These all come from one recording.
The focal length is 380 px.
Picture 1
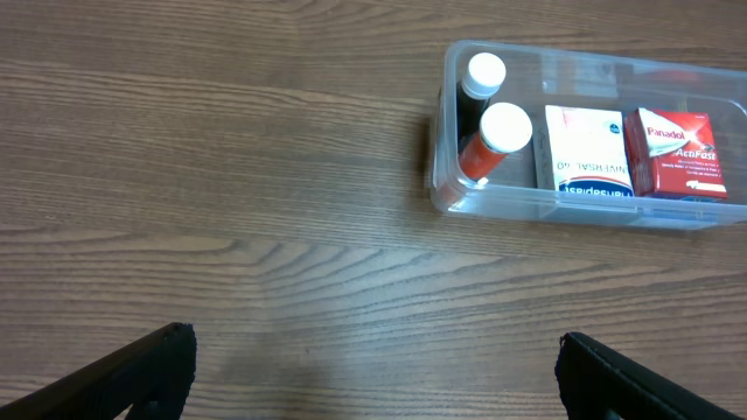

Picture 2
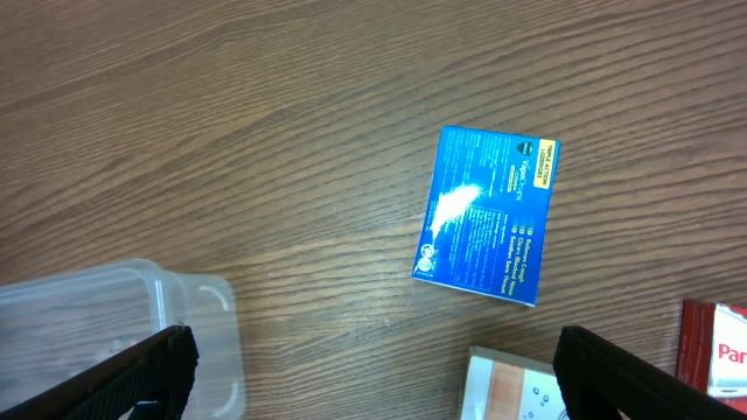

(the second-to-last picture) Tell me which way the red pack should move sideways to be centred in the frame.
Left
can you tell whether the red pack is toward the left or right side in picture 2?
Right
